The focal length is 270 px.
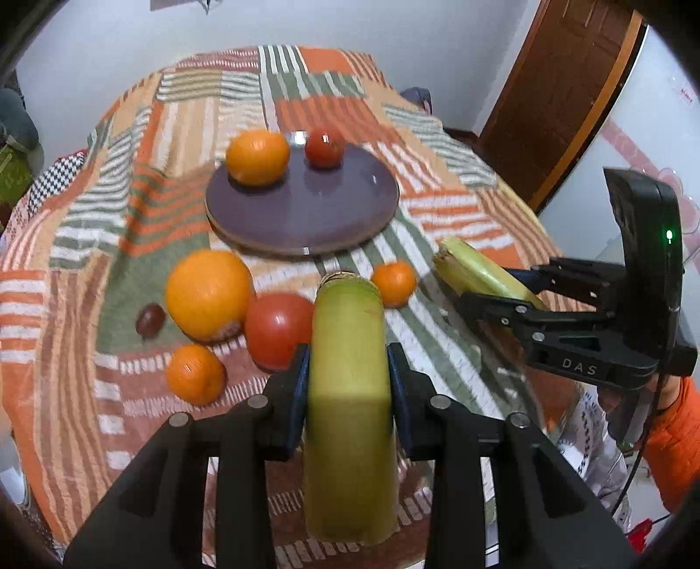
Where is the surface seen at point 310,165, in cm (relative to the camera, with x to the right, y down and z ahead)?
(-4.5, -13.1, 28.0)

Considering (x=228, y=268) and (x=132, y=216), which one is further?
(x=132, y=216)

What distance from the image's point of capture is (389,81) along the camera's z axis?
125.5 cm

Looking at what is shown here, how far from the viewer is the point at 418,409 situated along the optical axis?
0.076 meters

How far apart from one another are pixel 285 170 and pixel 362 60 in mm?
535

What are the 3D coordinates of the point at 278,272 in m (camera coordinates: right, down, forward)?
(-0.055, -0.008, 0.200)

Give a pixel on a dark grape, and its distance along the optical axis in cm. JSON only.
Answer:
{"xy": [150, 320], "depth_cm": 15.1}

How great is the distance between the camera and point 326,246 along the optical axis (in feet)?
0.677

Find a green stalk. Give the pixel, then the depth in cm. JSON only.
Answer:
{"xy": [348, 394], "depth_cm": 8.5}

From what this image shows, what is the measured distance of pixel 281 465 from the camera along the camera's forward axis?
0.400ft

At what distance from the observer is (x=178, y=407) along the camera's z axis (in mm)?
132

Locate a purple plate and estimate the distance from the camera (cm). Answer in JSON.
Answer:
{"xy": [306, 215], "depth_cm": 23.8}

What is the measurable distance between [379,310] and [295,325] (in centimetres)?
5.1

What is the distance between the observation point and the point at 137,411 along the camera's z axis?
0.120 m

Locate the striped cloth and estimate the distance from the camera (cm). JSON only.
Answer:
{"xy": [438, 175], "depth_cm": 31.3}

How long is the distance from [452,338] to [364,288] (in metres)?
0.101

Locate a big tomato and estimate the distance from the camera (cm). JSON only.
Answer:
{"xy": [276, 328], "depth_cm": 13.8}

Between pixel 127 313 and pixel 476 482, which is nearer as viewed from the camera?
pixel 476 482

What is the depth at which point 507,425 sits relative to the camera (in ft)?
0.206

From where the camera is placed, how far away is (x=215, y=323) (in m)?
0.146

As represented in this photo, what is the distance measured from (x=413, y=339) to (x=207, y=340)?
139mm

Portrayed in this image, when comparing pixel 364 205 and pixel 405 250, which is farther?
pixel 364 205
